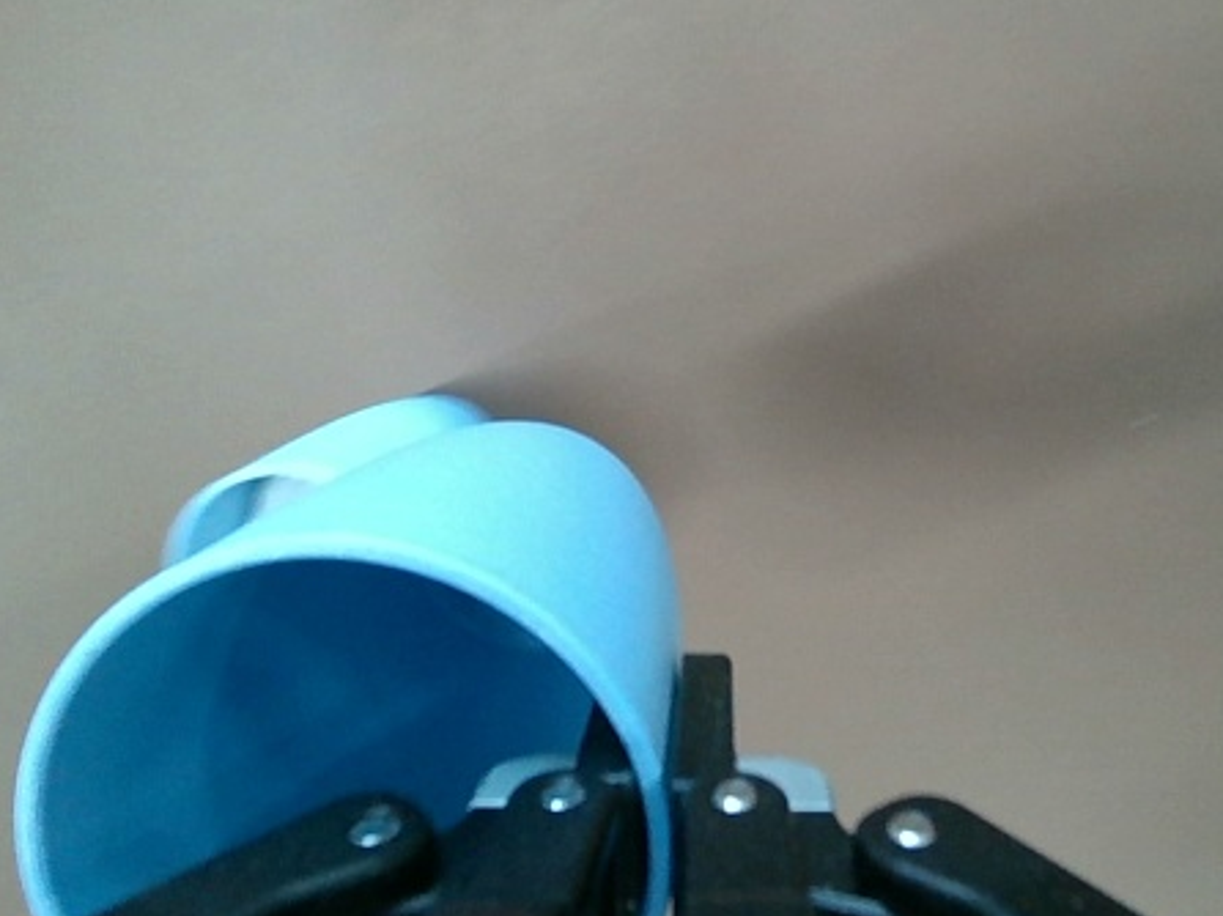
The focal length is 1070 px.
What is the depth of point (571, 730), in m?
0.207
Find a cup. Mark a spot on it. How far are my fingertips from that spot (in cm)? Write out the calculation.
Where the fingertips would meet: pixel (677, 719), depth ~ 16.4 cm
Cup: pixel (401, 604), depth ~ 21.1 cm
Forward = object depth - fingertip depth = 21.1 - 16.4 = 4.7 cm
Right of the fingertips ~ -5.8 cm
Down from the fingertips ~ -0.6 cm
Straight-line distance = sqrt(forward**2 + right**2 + down**2) = sqrt(4.7**2 + (-5.8)**2 + (-0.6)**2) = 7.5 cm
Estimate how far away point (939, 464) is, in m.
0.379
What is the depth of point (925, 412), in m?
0.374
